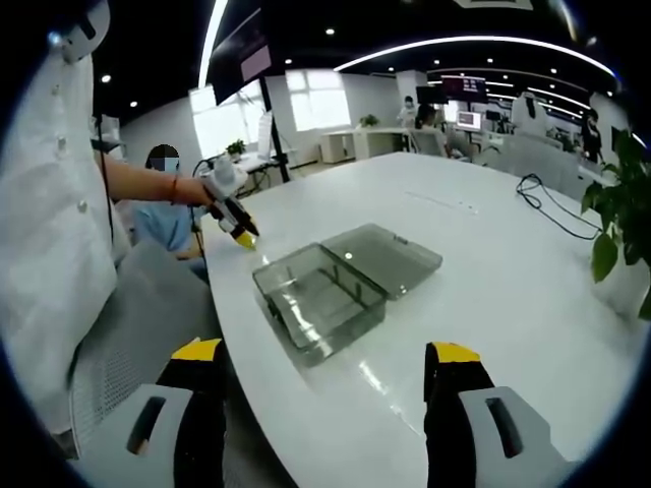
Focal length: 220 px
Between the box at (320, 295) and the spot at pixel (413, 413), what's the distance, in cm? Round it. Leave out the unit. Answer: 21
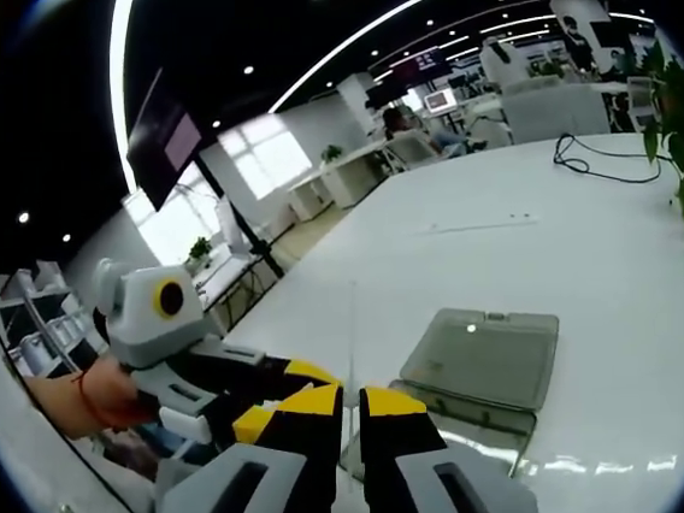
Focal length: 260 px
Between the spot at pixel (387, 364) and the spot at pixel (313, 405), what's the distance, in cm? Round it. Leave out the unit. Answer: 28
